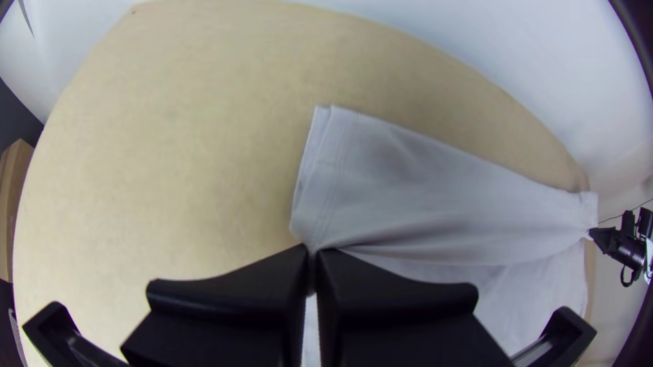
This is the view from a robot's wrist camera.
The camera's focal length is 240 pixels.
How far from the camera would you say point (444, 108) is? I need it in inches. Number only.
8.0

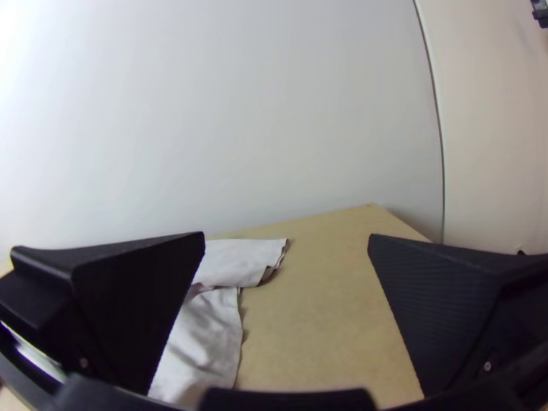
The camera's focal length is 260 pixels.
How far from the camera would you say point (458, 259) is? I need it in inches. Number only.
2.1

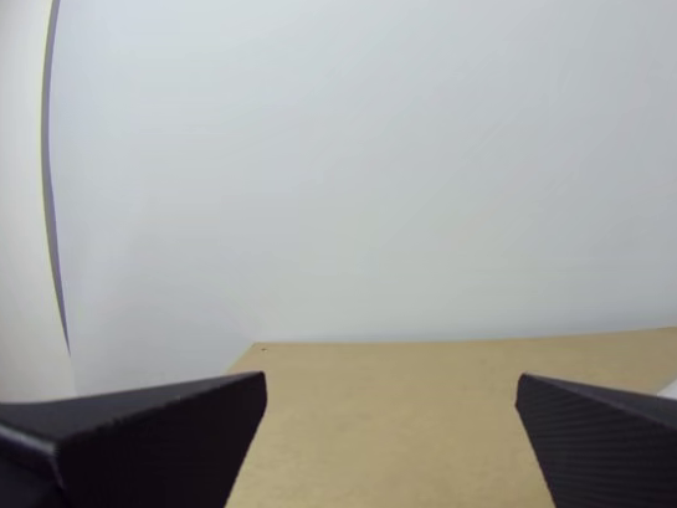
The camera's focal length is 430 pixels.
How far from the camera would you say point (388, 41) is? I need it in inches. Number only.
20.6

